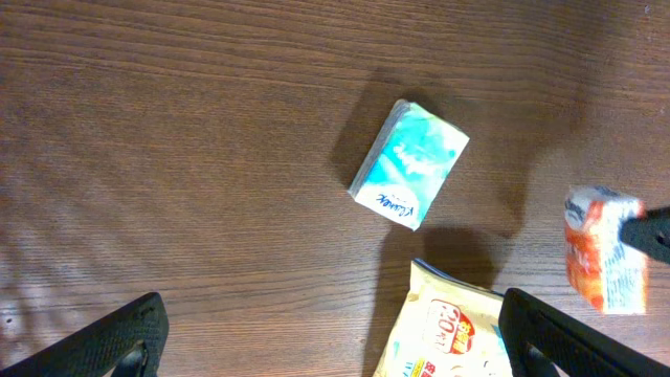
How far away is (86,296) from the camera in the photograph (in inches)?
9.21

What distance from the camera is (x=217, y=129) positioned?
0.735 feet

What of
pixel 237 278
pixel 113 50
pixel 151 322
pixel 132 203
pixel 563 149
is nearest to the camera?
pixel 151 322

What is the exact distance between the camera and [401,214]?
0.232m

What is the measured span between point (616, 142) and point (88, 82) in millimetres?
394

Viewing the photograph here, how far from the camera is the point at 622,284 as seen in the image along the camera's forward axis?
0.216 meters

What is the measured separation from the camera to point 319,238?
25.4cm

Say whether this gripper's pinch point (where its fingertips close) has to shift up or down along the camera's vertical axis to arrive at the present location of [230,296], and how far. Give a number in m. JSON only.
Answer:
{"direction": "down", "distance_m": 0.046}

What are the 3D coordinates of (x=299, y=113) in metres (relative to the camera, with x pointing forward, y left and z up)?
(0.231, 0.025, 0.052)

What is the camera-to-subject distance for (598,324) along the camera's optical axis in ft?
1.069

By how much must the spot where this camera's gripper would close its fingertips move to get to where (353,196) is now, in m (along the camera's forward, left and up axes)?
(0.136, -0.013, 0.029)

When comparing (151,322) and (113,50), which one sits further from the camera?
(113,50)

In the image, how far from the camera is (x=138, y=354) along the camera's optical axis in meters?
0.083

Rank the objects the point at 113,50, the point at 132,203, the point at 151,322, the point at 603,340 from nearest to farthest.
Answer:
the point at 603,340 < the point at 151,322 < the point at 113,50 < the point at 132,203

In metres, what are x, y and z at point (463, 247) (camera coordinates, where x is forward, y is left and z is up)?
(0.279, -0.104, -0.048)

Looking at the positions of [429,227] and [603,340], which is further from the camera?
[429,227]

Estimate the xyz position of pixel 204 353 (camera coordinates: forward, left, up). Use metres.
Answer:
(0.260, 0.101, -0.126)

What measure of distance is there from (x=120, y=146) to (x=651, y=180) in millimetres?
425

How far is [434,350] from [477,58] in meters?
0.214

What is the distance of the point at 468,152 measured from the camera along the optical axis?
0.260m

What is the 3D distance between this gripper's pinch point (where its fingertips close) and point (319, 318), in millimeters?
189

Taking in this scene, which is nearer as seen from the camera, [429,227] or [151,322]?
[151,322]

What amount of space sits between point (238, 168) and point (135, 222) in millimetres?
78

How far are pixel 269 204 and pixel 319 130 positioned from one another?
0.208 feet

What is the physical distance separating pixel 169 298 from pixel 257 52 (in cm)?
18.3

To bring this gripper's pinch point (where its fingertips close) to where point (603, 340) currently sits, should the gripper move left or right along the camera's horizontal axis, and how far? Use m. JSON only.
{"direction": "right", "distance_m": 0.052}

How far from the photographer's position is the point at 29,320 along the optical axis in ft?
0.758
